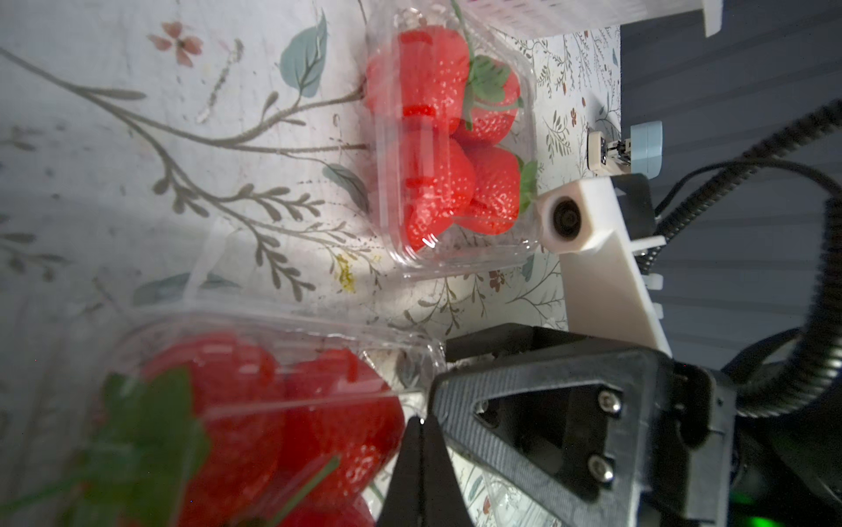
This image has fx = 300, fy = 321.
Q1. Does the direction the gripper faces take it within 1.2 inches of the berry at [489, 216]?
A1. No.

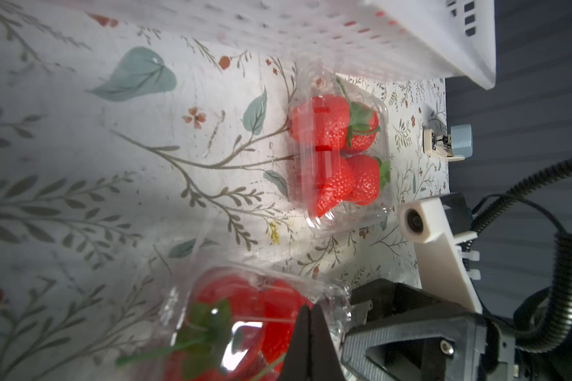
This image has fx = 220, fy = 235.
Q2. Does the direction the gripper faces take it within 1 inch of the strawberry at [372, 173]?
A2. No.

